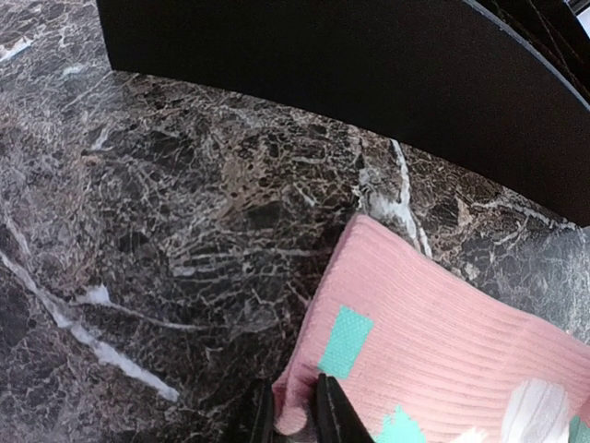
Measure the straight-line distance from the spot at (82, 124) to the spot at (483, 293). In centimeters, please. 18.4
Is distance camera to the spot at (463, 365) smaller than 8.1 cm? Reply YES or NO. NO
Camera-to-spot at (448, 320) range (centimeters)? 11.7
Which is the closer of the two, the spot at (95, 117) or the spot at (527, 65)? spot at (527, 65)
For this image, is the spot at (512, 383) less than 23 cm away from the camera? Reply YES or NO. YES
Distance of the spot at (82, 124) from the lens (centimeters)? 9.9
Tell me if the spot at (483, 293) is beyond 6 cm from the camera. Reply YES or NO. YES
